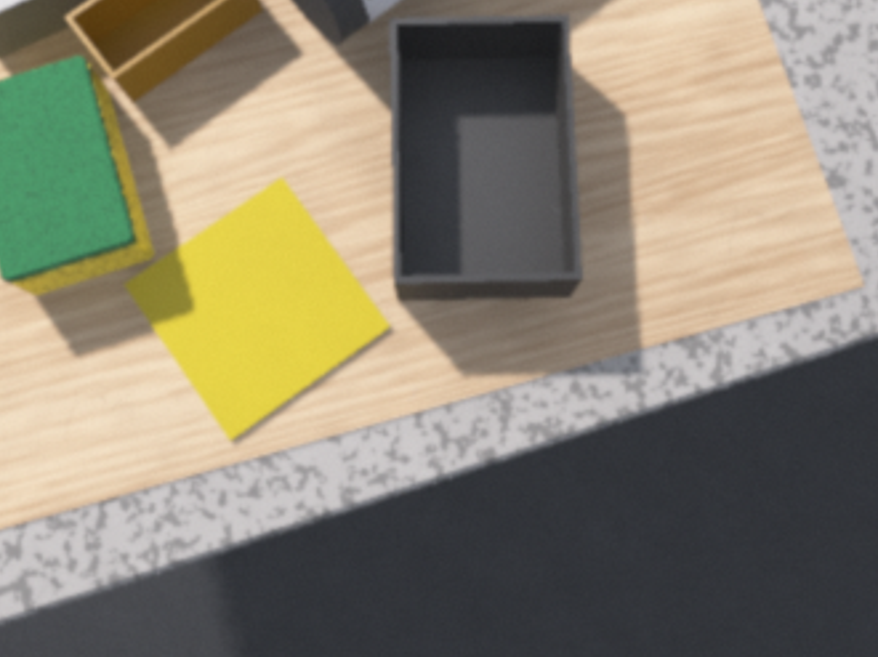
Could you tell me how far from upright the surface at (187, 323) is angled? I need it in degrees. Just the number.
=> 90
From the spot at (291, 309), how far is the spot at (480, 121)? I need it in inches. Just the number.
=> 4.7
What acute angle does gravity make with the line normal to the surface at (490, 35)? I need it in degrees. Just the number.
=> 89
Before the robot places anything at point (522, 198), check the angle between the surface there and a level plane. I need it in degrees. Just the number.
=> 0
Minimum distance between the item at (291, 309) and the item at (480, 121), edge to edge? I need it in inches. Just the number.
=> 0.3
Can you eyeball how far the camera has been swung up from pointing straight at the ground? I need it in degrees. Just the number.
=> 9
